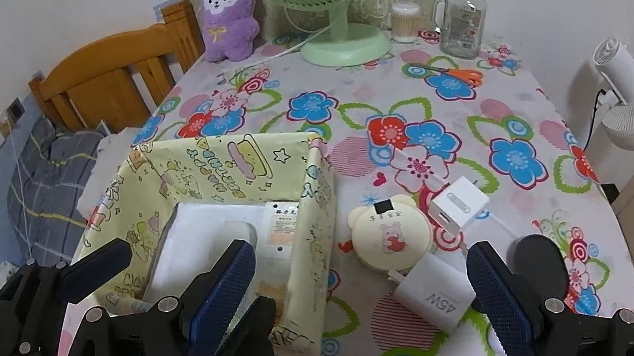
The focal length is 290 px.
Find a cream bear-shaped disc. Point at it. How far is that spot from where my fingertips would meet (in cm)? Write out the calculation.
Where the fingertips would meet: at (362, 245), depth ≈ 12.9 cm
Cream bear-shaped disc: at (392, 238), depth ≈ 25.5 cm
Forward = object depth - fingertip depth = 25.5 - 12.9 = 12.6 cm
Right of the fingertips ≈ 2.8 cm
Down from the fingertips ≈ 3.0 cm
Straight-line distance = √(forward² + right² + down²) = √(12.6² + 2.8² + 3.0²) = 13.3 cm
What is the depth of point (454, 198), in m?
0.26
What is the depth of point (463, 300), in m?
0.19
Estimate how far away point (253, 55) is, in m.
0.55
